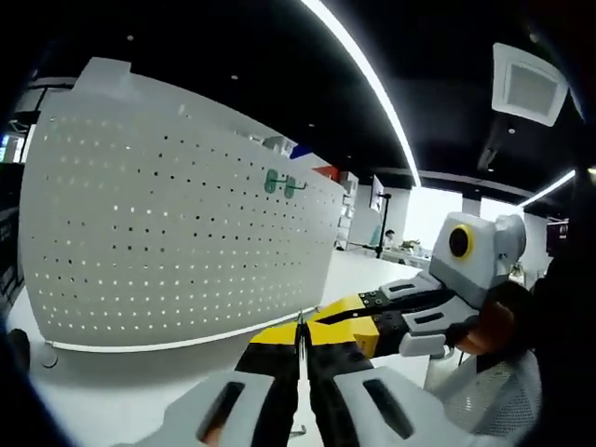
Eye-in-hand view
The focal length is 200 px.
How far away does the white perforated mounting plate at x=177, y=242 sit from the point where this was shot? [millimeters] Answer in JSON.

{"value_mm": 248}

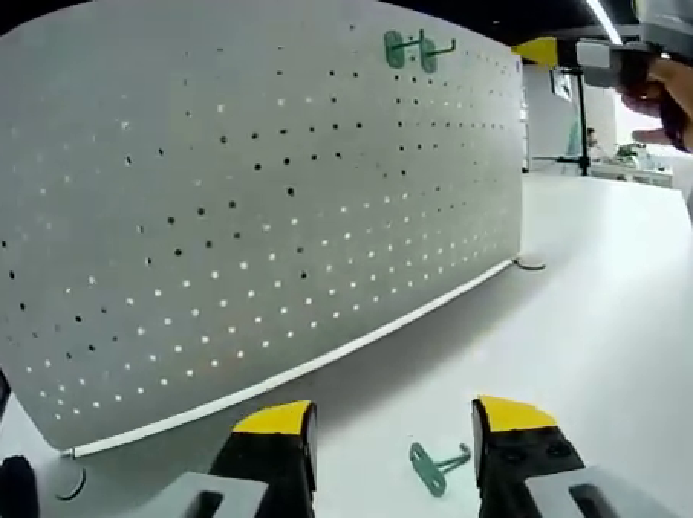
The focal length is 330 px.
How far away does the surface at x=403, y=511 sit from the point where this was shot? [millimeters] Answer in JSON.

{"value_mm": 161}

